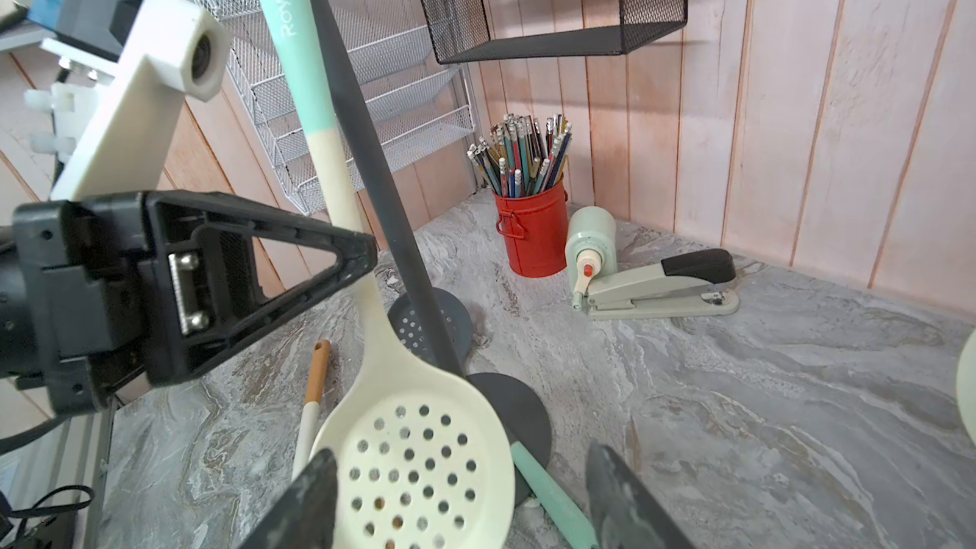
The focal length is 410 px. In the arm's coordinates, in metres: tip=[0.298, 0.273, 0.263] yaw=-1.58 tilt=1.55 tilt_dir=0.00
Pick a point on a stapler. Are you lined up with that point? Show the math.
Stapler: pixel (658, 286)
Where the gripper would land if lowered straight down: below the picture
Offset right in the picture ≈ 0.156 m
Offset up in the picture ≈ 0.305 m
Picture right, in the arm's axes = (cos(yaw), sin(yaw)) = (cos(-1.58), sin(-1.58)) = (-0.009, -1.000)
Picture up, in the arm's axes = (-sin(yaw), cos(yaw)) = (1.000, -0.009)
Move = offset right × picture right + offset up × picture up = 0.156 × (-0.009, -1.000) + 0.305 × (1.000, -0.009) = (0.304, -0.159) m
Goal = tip + move = (0.298, 0.273) + (0.304, -0.159) = (0.602, 0.114) m
Length of the move = √(0.304² + (-0.159)²) = 0.343 m
Lined up (within 0.02 m)? 0.343 ≥ 0.02, so no
